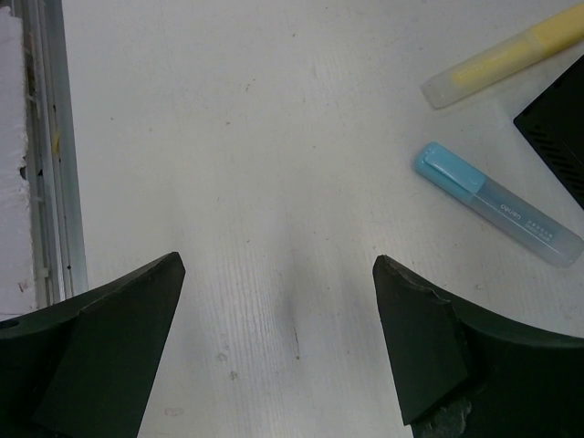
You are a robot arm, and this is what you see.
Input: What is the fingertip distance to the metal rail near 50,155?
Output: 28.5 centimeters
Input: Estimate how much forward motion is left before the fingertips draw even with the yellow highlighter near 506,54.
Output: 16.4 centimeters
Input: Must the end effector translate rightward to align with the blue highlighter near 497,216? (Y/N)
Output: Y
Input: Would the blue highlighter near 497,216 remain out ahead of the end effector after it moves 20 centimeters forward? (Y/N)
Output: N
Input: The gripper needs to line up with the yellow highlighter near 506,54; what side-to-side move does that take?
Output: Right by 15.3 centimeters
